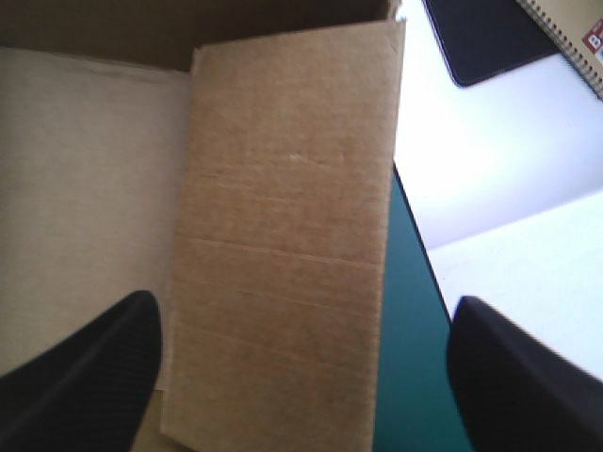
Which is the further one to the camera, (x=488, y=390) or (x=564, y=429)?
(x=488, y=390)

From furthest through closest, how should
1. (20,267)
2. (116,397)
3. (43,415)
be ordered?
1. (20,267)
2. (116,397)
3. (43,415)

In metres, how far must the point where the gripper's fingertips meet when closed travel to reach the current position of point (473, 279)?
0.216

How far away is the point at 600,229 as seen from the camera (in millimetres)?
313

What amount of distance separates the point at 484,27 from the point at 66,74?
26.7 cm

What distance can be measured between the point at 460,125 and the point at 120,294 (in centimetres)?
23.9

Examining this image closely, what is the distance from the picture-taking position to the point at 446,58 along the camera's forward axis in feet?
1.031

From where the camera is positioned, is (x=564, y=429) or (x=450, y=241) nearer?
(x=564, y=429)

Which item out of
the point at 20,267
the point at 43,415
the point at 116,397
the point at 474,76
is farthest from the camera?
the point at 474,76

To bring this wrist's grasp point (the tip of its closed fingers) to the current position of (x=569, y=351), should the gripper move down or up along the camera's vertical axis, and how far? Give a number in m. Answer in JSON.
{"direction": "down", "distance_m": 0.064}

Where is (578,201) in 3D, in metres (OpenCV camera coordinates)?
(0.186, -0.001, 0.314)

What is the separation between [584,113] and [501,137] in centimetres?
6.0

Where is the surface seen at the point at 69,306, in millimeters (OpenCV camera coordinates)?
(-128, 57, 261)

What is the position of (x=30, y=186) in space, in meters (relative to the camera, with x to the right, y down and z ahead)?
(-0.150, -0.010, 0.262)

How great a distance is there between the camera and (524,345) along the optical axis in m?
0.093

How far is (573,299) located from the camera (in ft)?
1.017

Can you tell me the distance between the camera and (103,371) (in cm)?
9.0

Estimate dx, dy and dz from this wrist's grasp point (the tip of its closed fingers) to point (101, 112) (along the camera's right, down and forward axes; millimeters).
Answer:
(-116, -85, 147)

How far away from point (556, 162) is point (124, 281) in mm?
285

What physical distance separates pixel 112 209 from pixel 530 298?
0.269m

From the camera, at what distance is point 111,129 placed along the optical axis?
0.885 feet

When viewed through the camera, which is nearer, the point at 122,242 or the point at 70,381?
the point at 70,381

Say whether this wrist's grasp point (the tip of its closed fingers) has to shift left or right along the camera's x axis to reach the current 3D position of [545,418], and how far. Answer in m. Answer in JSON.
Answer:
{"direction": "right", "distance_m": 0.040}

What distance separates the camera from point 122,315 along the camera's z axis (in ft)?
0.334

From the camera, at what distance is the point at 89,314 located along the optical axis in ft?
0.858

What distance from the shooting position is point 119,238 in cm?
26.8
